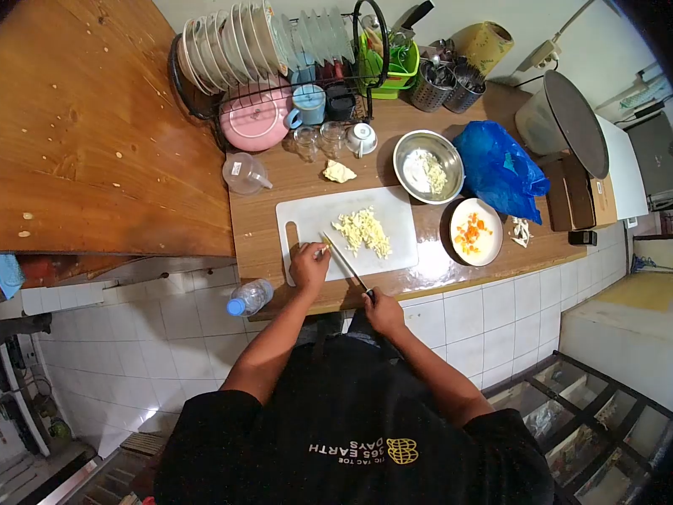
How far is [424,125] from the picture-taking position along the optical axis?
28.37 inches

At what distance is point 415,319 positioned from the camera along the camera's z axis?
4.632 feet

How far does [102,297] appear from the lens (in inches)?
45.77

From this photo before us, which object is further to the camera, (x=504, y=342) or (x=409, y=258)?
(x=504, y=342)

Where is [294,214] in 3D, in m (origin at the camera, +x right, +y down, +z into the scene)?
(-0.111, -0.103, 0.682)

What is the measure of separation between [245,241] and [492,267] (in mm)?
751

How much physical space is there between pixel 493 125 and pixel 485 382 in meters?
1.63

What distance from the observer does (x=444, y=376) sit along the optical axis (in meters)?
0.42

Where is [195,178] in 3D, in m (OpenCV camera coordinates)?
(-0.306, -0.168, 0.491)

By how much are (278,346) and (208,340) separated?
1.18 m

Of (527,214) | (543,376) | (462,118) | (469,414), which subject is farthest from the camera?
(543,376)

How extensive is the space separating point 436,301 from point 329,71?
129.4 cm

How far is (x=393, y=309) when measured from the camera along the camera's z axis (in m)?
0.58

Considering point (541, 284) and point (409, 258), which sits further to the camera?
point (541, 284)

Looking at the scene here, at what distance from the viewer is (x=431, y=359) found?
18.29 inches

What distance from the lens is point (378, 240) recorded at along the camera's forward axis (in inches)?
26.79

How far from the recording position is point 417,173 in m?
0.71

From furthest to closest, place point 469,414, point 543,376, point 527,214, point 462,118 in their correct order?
point 543,376 > point 462,118 > point 527,214 > point 469,414

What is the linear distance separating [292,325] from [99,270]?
1.387 ft

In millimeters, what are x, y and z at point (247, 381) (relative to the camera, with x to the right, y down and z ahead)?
(-141, 207, 362)

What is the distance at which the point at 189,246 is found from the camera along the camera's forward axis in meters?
0.43

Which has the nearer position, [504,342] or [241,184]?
[241,184]

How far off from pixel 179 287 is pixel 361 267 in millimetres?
1176
